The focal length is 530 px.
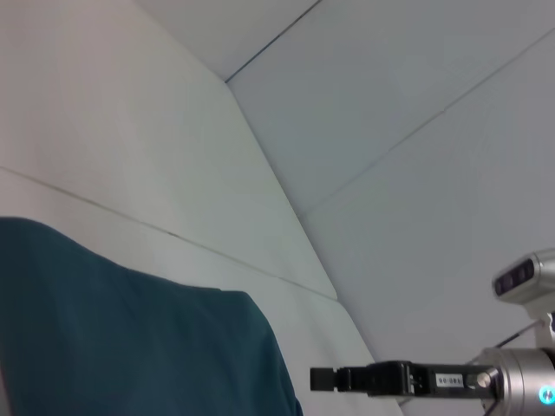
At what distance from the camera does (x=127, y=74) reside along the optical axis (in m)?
0.712

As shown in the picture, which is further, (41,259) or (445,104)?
(445,104)

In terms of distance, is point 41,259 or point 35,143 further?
point 35,143

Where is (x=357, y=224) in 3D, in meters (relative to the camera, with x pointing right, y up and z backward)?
(0.159, -0.023, -0.977)

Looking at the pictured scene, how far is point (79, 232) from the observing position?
413mm

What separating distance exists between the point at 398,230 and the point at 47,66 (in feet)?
2.058

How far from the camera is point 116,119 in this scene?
0.598 m

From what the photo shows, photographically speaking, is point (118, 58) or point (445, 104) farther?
point (445, 104)

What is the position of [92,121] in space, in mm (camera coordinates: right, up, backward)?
(-183, 92, -544)

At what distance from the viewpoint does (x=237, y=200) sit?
2.574 ft

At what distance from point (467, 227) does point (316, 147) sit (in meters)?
0.333

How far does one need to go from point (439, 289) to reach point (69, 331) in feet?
2.209

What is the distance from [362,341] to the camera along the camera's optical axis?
894mm

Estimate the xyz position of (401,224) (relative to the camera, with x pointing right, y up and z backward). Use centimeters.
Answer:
(22.8, -2.3, -93.6)

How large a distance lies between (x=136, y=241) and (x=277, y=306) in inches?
9.85

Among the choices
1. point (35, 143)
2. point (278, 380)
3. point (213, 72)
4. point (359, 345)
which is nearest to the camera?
point (35, 143)

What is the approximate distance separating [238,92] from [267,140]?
0.152 meters

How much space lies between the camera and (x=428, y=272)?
89.1cm

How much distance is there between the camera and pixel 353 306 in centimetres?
94.0

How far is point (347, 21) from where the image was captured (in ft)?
3.569

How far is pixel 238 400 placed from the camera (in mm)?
461

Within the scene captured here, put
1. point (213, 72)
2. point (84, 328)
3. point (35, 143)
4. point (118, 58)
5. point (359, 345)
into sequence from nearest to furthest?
point (84, 328), point (35, 143), point (118, 58), point (359, 345), point (213, 72)

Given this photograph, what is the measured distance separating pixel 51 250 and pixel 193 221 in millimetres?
242
